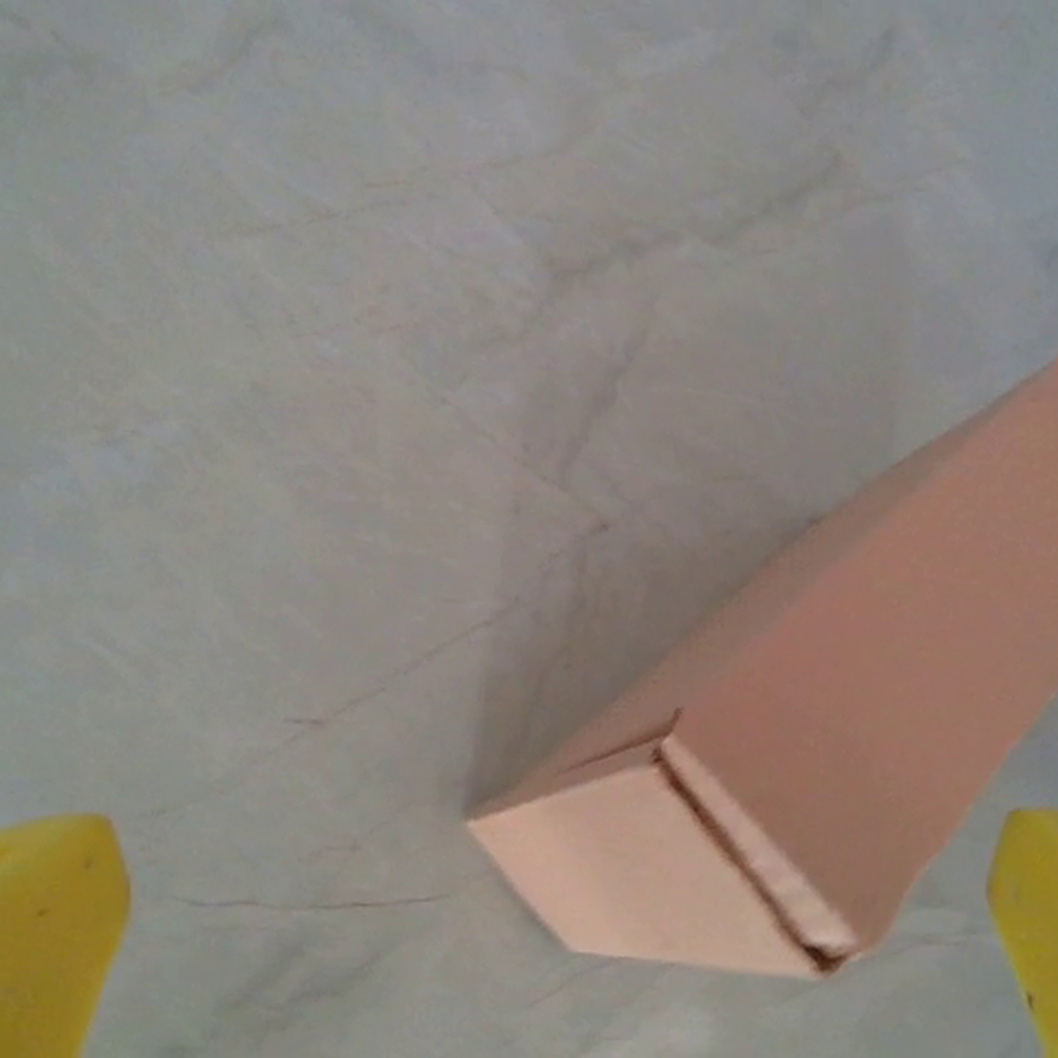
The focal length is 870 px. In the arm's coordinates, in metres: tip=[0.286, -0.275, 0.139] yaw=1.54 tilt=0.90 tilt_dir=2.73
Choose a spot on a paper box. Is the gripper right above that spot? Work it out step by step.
Paper box: at (869, 686)
Spot straight below the gripper: (326, 858)
Gap right in the image ≈ 0.057 m
Gap up in the image ≈ 0.024 m
Image right, in the arm's axes = (cos(yaw), sin(yaw)) = (cos(1.54), sin(1.54)) = (0.031, 1.000)
Image up, in the arm's axes = (-sin(yaw), cos(yaw)) = (-1.000, 0.031)
Move = gap right × image right + gap up × image up = 0.057 × (0.031, 1.000) + 0.024 × (-1.000, 0.031) = (-0.022, 0.058) m
Goal = tip + move = (0.286, -0.275) + (-0.022, 0.058) = (0.264, -0.217) m
Length of the move = √((-0.022)² + 0.058²) = 0.062 m
Lined up (within 0.02 m)? 0.062 ≥ 0.02, so no
